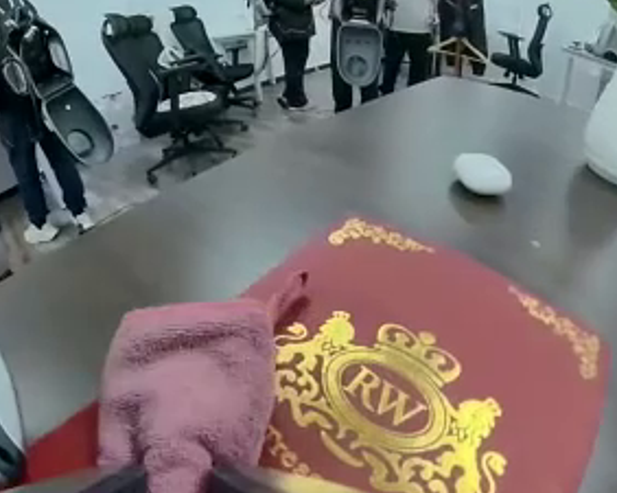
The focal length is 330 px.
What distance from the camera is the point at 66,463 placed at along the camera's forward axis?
0.088 metres

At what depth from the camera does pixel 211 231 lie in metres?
0.306

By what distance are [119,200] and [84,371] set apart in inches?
82.77

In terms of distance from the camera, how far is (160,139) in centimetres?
285.0

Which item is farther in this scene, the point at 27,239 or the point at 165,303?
the point at 27,239

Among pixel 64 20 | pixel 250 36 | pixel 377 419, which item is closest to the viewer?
pixel 377 419

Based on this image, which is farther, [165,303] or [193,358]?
[165,303]

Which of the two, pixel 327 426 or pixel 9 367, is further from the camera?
pixel 9 367

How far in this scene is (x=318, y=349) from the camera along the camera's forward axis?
148 millimetres

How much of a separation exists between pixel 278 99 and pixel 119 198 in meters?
2.190

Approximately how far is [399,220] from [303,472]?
0.256 meters

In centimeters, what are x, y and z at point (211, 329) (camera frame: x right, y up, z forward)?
(-3.6, -3.2, 11.9)

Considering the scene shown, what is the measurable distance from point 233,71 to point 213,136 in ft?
3.175

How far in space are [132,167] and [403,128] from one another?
242.7 centimetres

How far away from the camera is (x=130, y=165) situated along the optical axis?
2.413 m

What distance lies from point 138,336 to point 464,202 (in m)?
0.339

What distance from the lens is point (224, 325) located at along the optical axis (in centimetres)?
12.1

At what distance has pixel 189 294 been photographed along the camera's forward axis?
23.7 centimetres

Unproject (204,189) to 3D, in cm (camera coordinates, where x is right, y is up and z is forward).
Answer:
(-11.8, 7.0, 37.7)

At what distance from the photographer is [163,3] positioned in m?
2.711

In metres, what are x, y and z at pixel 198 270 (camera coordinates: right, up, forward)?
(-0.089, -0.019, 0.261)

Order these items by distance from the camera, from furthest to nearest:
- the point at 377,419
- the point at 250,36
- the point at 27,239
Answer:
the point at 250,36 → the point at 27,239 → the point at 377,419

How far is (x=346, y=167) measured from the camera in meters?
0.413
